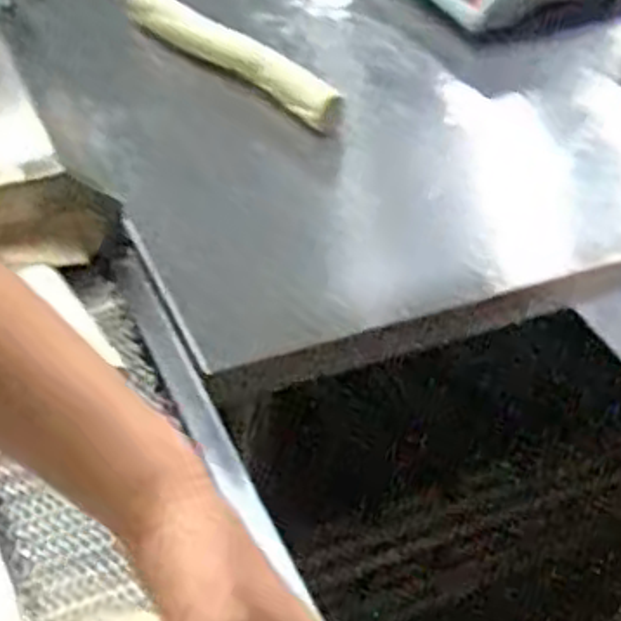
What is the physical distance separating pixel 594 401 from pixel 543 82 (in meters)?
0.378

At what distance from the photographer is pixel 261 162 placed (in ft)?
3.612

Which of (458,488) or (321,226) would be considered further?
(458,488)

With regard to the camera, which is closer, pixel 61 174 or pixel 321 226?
pixel 61 174

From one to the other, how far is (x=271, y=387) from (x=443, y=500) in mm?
263

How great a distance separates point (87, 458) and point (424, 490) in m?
0.901

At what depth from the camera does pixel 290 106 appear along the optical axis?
3.567ft

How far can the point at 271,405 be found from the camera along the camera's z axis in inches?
49.11

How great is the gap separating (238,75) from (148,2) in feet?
0.561

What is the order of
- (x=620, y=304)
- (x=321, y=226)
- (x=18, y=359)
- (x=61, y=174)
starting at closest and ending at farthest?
(x=18, y=359)
(x=61, y=174)
(x=321, y=226)
(x=620, y=304)

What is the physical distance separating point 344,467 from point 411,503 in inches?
4.12

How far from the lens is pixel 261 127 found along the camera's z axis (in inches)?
43.54

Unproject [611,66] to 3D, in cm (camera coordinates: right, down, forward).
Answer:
(36.9, -29.9, 125.6)

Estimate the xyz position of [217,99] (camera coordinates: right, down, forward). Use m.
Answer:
(-0.105, -0.237, 1.137)

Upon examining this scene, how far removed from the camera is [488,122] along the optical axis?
4.163 ft

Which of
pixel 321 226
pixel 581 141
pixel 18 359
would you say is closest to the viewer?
pixel 18 359

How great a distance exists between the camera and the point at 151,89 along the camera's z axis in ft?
3.844

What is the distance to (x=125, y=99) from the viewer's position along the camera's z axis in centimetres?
117.5

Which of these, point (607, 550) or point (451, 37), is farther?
point (607, 550)

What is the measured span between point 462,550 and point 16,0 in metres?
0.872

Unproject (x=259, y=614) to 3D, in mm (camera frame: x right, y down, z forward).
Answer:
(-20, 121, 394)

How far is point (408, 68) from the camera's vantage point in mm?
1329

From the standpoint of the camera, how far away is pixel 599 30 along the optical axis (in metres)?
1.270
